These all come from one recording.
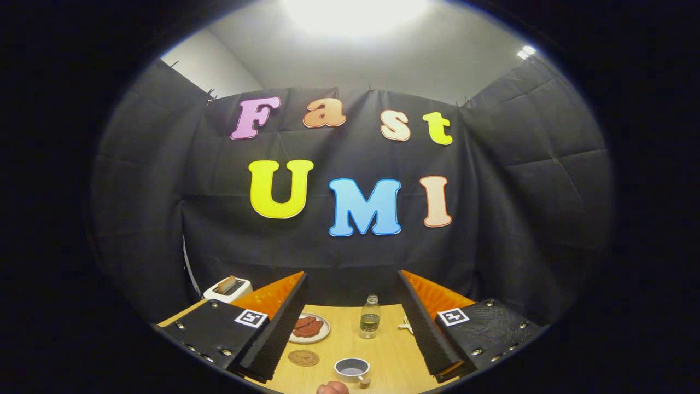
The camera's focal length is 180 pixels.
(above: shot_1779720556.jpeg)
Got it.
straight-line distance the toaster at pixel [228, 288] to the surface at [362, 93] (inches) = 51
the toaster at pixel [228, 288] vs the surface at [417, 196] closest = toaster at pixel [228, 288]
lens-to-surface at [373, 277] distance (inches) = 31
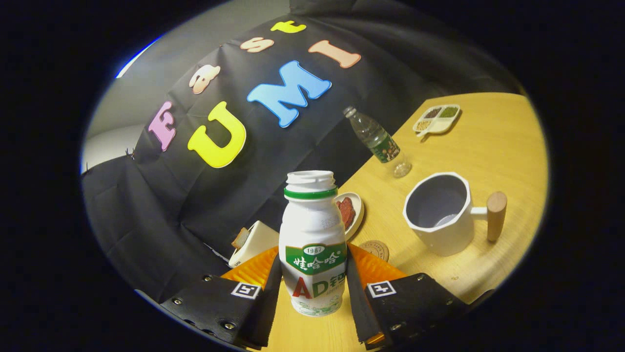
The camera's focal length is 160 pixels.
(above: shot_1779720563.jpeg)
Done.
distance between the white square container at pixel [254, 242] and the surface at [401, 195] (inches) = 16
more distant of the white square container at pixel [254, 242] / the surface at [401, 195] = white square container at pixel [254, 242]
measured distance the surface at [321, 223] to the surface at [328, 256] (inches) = 1
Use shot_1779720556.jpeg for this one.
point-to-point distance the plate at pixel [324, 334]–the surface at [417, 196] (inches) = 31
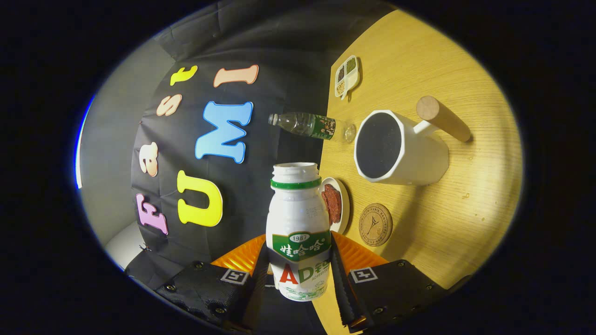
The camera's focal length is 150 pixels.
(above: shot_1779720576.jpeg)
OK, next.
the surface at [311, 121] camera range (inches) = 12
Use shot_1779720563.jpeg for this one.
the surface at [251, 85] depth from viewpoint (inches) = 23
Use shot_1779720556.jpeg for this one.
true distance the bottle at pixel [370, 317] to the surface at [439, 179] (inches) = 31
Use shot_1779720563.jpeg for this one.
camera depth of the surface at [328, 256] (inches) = 4
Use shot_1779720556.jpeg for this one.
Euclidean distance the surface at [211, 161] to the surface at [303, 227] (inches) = 27
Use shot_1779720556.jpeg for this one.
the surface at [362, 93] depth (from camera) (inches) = 34
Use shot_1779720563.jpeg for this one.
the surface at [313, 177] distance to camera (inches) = 4
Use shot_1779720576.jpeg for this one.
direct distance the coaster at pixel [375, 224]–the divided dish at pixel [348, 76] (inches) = 19
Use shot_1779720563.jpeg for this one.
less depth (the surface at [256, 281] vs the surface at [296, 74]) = surface at [256, 281]
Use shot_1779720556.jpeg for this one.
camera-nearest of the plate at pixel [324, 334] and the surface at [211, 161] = plate at pixel [324, 334]
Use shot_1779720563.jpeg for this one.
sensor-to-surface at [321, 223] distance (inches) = 4
